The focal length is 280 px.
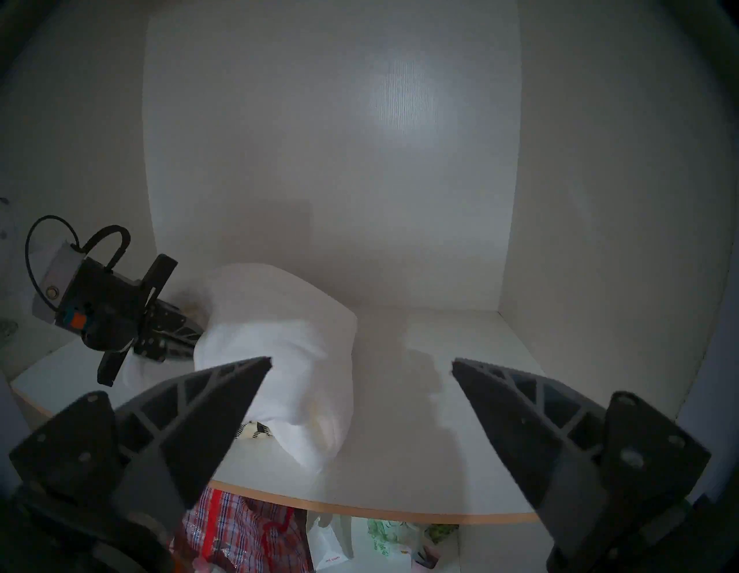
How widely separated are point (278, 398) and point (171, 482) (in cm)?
20.5

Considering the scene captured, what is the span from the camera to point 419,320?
0.649 meters

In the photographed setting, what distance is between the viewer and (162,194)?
2.346ft

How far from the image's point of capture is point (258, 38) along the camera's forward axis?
567 mm

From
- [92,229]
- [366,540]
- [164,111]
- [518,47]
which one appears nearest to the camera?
[518,47]

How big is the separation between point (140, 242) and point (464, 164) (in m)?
0.867

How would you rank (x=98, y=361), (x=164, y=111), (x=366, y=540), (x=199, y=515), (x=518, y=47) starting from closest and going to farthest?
(x=98, y=361), (x=518, y=47), (x=164, y=111), (x=199, y=515), (x=366, y=540)

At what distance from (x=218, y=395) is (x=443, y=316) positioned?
2.091 feet

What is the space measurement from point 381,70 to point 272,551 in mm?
1251

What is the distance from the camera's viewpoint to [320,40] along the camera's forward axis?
1.830ft

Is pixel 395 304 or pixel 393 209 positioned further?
pixel 395 304

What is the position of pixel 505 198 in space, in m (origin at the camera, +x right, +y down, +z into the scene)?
(0.321, -0.192, 0.615)

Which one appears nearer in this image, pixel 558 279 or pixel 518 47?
pixel 558 279

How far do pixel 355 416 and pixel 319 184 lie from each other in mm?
516

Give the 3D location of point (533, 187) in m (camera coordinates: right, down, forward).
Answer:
(0.333, -0.189, 0.523)

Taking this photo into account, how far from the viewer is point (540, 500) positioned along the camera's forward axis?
5.9cm

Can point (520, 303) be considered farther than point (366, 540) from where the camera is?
No

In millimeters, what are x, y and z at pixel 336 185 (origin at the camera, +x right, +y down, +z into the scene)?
(-68, -231, 656)

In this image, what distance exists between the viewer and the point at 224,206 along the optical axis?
2.314 ft

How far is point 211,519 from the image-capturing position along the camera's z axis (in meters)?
0.720

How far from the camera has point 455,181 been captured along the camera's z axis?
2.031 feet

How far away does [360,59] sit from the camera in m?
0.563

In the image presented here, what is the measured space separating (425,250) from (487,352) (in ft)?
0.919
